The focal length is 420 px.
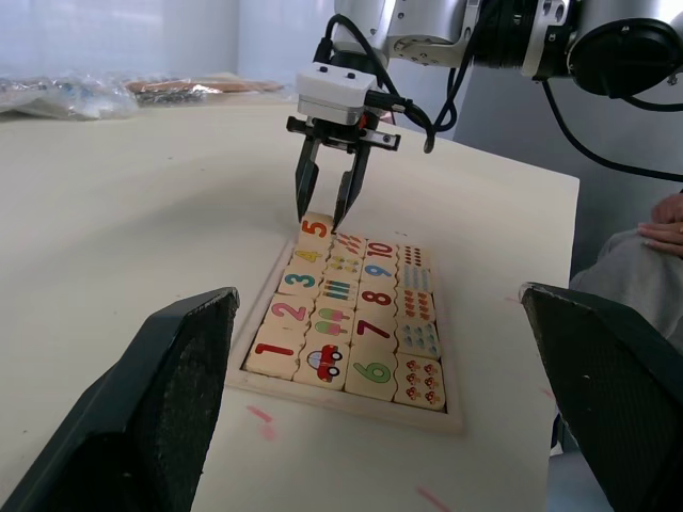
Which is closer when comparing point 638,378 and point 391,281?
point 638,378

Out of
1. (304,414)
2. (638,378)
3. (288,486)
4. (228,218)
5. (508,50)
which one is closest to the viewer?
(638,378)

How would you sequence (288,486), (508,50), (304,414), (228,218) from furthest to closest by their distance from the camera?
1. (228,218)
2. (508,50)
3. (304,414)
4. (288,486)

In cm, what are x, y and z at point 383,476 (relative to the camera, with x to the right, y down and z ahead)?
(1.9, 10.0, 18.7)

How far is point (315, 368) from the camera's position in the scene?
0.231 m

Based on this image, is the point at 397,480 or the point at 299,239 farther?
the point at 299,239

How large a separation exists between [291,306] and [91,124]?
1.371 ft

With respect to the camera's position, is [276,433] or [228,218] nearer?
[276,433]

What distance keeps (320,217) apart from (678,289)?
0.787 metres

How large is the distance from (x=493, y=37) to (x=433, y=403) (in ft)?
0.856

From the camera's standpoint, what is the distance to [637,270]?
0.824m

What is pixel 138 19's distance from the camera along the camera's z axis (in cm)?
88.1

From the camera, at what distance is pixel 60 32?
0.767 m

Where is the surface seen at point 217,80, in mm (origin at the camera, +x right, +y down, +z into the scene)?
(-238, -330, 801)

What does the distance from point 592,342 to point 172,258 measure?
0.915 feet

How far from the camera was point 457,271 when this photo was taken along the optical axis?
1.190ft

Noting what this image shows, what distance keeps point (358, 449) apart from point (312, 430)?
0.077 ft

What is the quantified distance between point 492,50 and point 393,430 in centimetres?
27.6

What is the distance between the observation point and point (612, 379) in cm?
7.0

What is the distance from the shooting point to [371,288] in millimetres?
309

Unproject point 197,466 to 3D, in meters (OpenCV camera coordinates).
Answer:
(-0.026, 0.039, 0.075)

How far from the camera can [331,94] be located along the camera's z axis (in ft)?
0.911

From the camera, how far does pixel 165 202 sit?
14.65 inches
